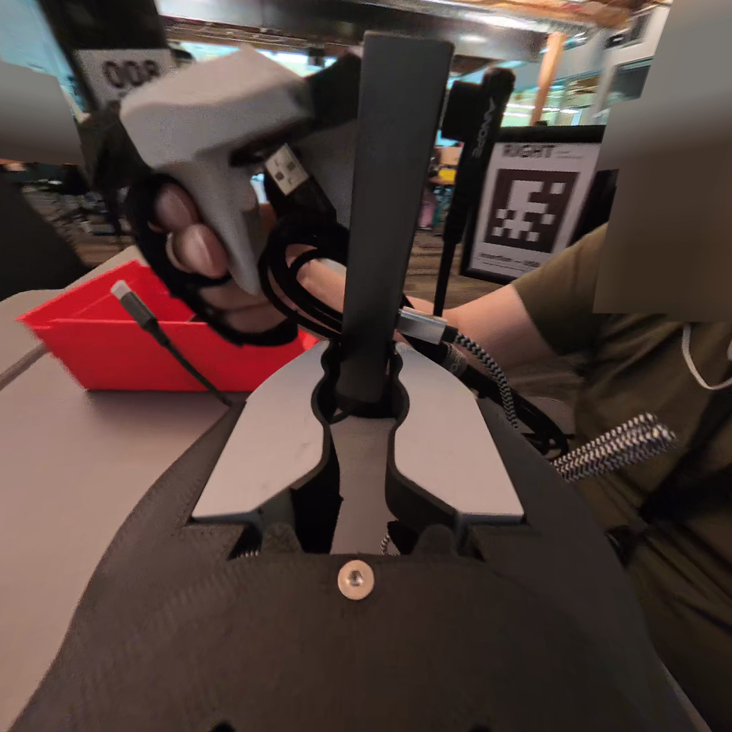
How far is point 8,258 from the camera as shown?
2.417ft

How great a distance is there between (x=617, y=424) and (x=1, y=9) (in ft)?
25.010

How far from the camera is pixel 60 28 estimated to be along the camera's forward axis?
0.124 m

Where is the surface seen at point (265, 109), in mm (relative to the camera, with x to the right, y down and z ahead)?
(-22, -56, 67)

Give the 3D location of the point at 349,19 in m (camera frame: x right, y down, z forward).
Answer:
(-0.240, -5.135, 4.553)

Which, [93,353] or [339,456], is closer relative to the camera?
[339,456]

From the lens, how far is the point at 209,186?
0.286 ft

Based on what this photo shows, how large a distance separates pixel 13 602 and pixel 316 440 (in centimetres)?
29.0

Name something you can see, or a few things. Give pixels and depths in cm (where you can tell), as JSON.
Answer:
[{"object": "red bin", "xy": [119, 356], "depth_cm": 34.4}, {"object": "grey table", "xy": [79, 455], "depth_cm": 30.3}, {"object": "loose black cable", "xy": [136, 309]}, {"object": "black-and-white braided cable", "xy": [491, 368]}, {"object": "dark grey hub", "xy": [390, 198], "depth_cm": 9.0}, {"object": "marker board", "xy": [530, 206], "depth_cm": 64.5}]

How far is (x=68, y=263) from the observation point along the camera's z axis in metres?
0.926

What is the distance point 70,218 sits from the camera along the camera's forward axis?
3.866 m

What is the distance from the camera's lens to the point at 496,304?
37.2 centimetres

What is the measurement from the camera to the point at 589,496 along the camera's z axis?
33.2 cm

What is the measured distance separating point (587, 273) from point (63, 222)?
559.2cm

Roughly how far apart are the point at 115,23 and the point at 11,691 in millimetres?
345

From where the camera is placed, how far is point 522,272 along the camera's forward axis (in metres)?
0.722

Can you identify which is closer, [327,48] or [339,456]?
[339,456]

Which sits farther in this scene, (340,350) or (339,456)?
(339,456)
